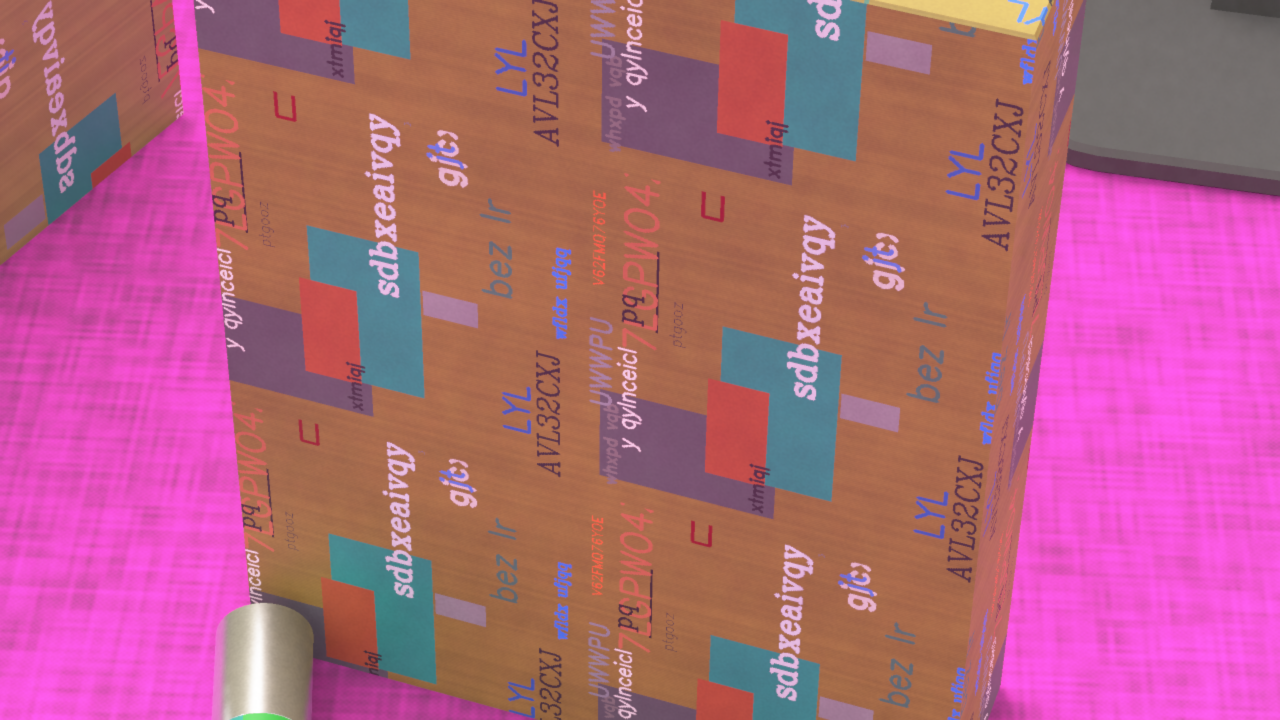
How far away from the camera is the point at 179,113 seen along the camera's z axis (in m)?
1.09

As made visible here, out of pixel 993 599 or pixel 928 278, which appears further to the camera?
pixel 993 599

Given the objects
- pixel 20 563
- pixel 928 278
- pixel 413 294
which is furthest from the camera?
pixel 20 563

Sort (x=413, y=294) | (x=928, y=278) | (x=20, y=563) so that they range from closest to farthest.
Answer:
(x=928, y=278)
(x=413, y=294)
(x=20, y=563)

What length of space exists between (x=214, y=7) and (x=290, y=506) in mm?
158

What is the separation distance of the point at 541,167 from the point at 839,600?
0.455 feet

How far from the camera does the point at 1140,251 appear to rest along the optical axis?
1.05 m

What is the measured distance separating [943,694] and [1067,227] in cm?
25.4

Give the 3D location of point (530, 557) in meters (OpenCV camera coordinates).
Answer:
(-0.028, 0.050, 0.863)

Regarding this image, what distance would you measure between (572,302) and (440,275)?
3.4 cm

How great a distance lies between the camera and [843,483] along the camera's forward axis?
808mm

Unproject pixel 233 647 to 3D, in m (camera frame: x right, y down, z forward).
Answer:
(-0.107, 0.075, 0.891)

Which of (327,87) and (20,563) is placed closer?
(327,87)

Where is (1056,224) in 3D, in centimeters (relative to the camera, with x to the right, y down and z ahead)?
(9.8, -3.2, 80.2)

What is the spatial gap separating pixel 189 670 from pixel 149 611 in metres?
0.03

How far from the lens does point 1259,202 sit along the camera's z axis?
1.07 m

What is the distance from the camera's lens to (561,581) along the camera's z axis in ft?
2.84

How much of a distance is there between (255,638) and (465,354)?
11.6 cm

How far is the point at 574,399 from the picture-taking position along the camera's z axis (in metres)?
0.82

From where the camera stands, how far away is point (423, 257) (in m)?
0.81

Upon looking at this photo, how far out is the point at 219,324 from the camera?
3.345ft

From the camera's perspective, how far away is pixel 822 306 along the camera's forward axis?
0.77 m
